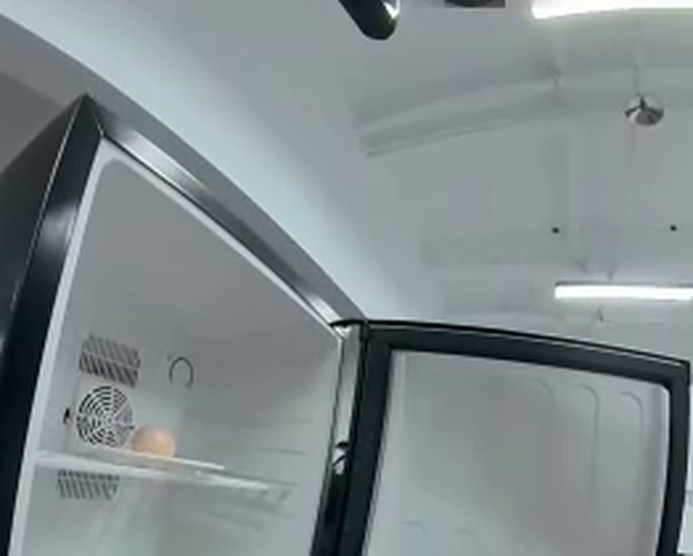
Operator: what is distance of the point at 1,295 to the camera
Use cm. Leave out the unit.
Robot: 16.4
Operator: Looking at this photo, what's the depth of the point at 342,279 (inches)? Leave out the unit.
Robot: 100.9
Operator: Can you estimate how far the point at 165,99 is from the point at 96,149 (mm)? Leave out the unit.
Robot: 1424
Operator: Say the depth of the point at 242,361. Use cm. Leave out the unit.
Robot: 53.8
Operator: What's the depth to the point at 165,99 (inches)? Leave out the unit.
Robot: 56.0
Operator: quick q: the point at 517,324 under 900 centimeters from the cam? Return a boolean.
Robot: true
